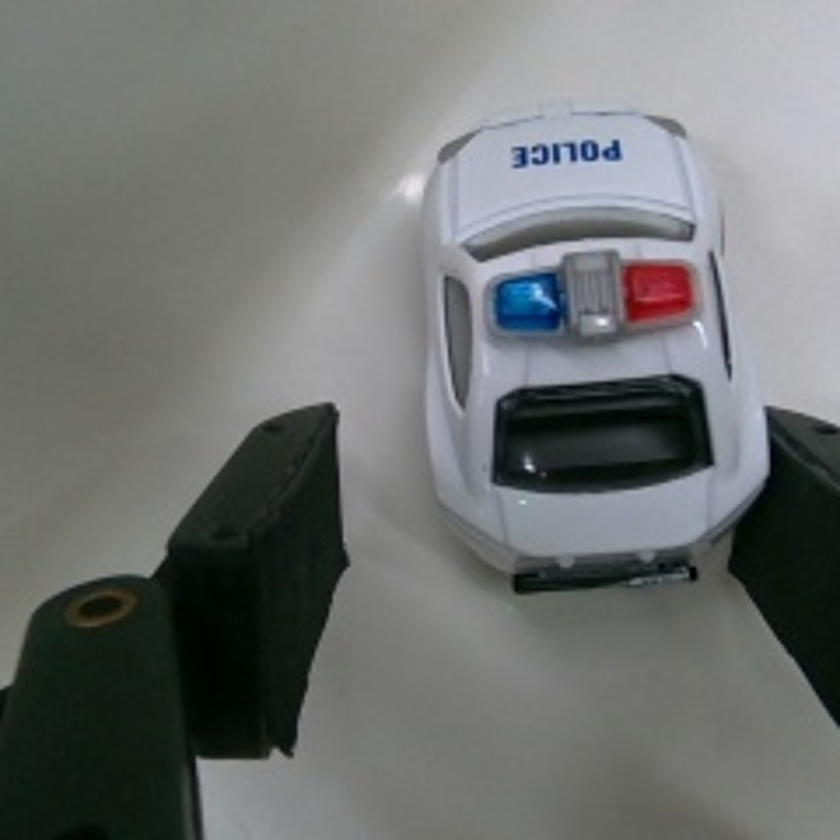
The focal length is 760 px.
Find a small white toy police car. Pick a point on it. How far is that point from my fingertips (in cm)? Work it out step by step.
Where the fingertips would meet: pixel (534, 463), depth ≈ 11.2 cm
Small white toy police car: pixel (593, 393), depth ≈ 8.0 cm
Forward = object depth - fingertip depth = 8.0 - 11.2 = -3.2 cm
Right of the fingertips ≈ 0.4 cm
Down from the fingertips ≈ -0.9 cm
Distance = sqrt(forward^2 + right^2 + down^2) = sqrt((-3.2)^2 + 0.4^2 + (-0.9)^2) = 3.3 cm
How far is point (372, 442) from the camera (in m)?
0.117
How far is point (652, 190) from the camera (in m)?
0.087
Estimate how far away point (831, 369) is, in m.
0.114
